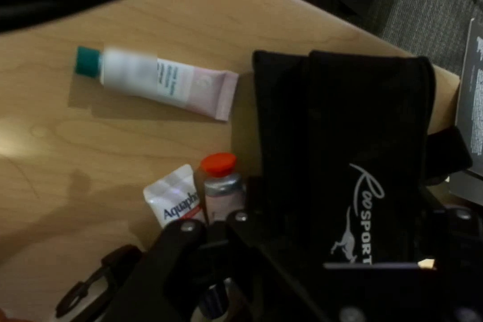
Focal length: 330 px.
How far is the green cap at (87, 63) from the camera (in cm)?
13.4
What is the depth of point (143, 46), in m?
0.148
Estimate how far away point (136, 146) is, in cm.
15.7
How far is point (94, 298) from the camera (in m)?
0.163
